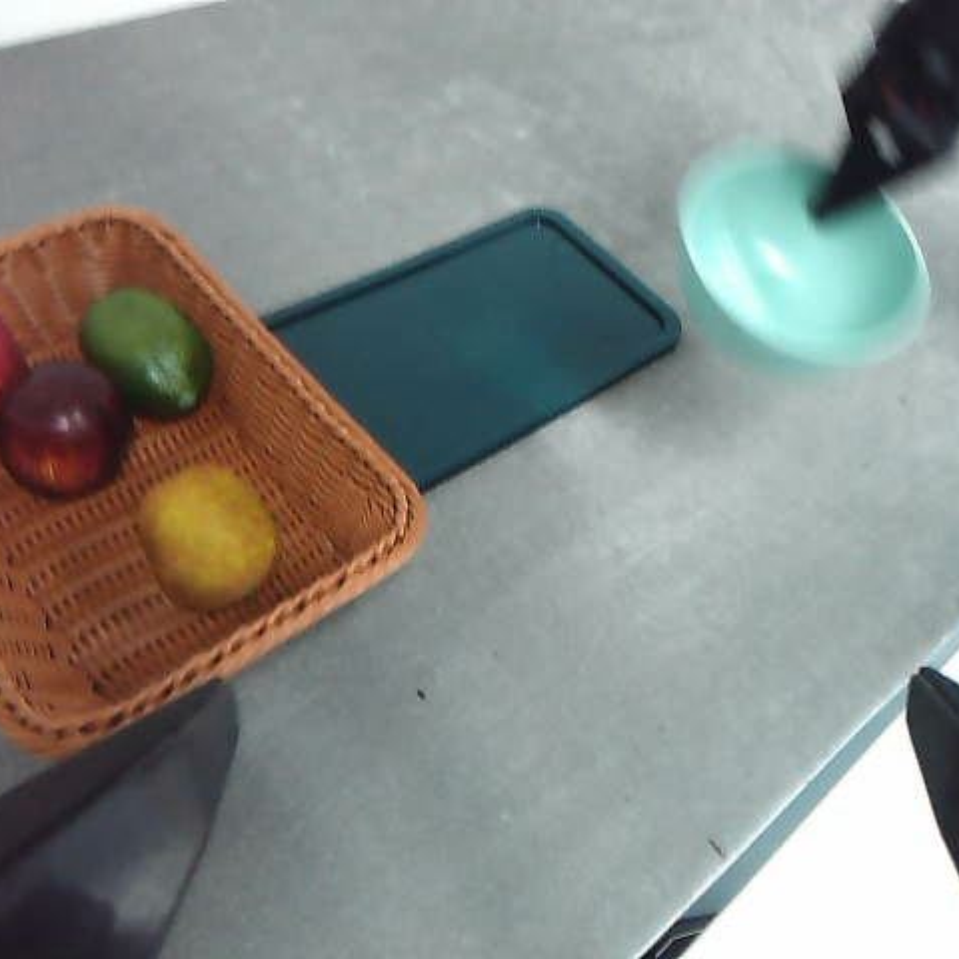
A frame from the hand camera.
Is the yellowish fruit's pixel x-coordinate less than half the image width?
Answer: Yes.
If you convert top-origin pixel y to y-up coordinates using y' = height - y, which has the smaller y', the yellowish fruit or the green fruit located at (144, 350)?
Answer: The yellowish fruit.
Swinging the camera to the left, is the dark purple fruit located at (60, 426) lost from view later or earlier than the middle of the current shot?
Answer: Later.
